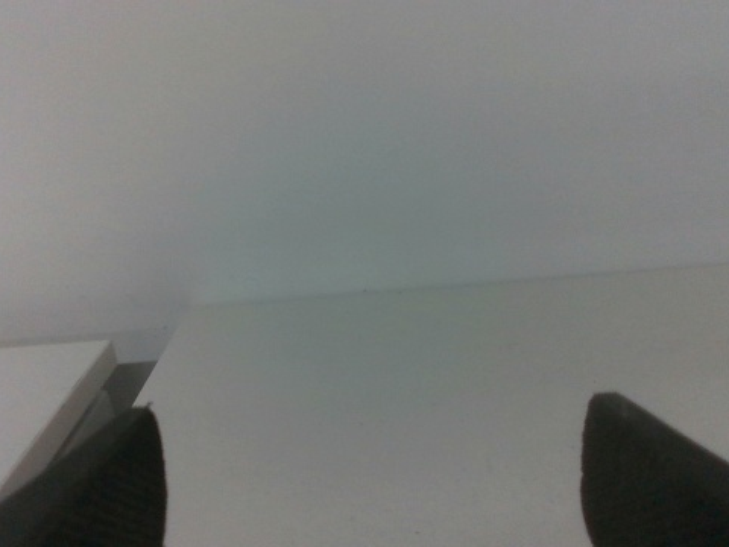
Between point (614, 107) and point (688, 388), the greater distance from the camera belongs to point (614, 107).
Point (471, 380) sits 50 cm from the camera.
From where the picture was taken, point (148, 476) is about 11 cm away.
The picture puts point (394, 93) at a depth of 59 cm.
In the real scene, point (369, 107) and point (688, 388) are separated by 33 cm, point to point.
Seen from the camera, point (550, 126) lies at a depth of 60 cm.
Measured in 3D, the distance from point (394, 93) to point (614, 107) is 19 cm.
